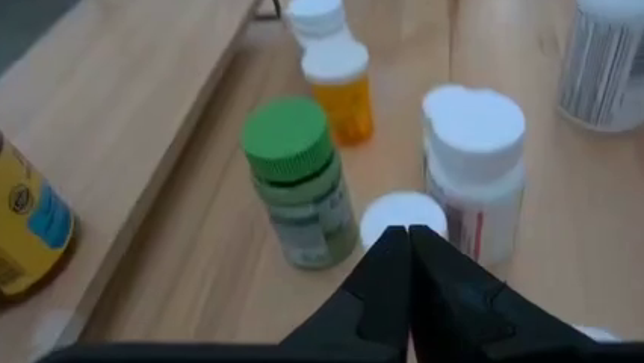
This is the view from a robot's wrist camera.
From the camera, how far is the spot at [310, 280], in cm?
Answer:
30
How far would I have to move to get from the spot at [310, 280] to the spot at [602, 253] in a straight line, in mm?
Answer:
171
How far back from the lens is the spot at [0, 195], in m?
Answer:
0.24
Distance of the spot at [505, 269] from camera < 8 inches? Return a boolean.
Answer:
false
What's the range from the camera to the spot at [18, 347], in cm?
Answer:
25
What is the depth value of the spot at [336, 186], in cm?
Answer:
26
